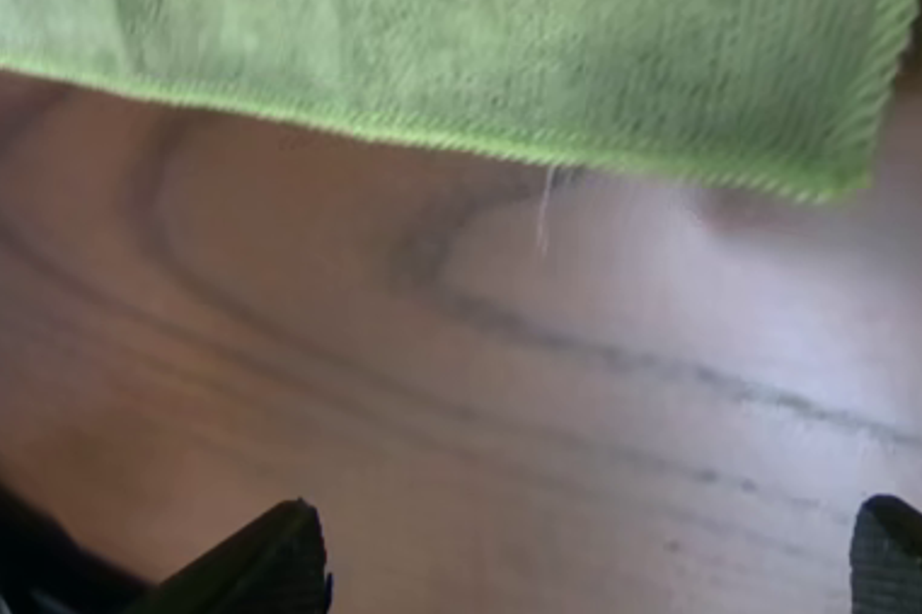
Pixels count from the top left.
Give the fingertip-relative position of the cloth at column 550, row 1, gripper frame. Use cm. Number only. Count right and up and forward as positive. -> -0.4, 5.9, 5.4
